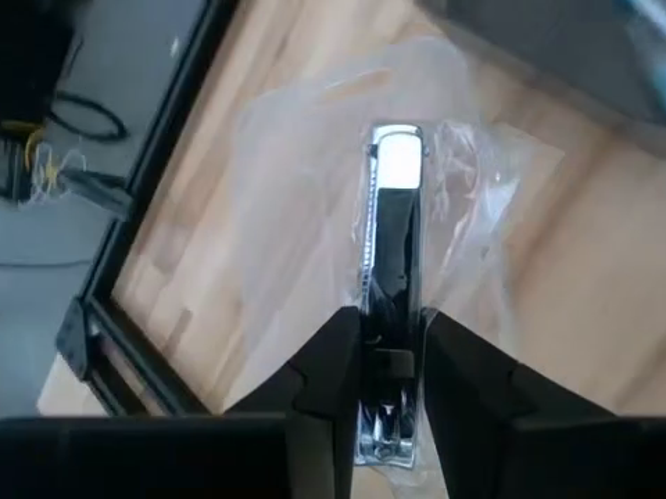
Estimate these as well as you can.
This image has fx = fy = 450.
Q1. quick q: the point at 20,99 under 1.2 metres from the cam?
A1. No.

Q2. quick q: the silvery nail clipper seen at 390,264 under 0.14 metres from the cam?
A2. Yes.

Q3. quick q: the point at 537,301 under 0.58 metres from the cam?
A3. Yes.

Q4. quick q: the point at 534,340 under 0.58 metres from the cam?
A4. Yes.

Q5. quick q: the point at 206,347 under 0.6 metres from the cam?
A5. Yes.

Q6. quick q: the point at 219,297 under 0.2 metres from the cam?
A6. No.

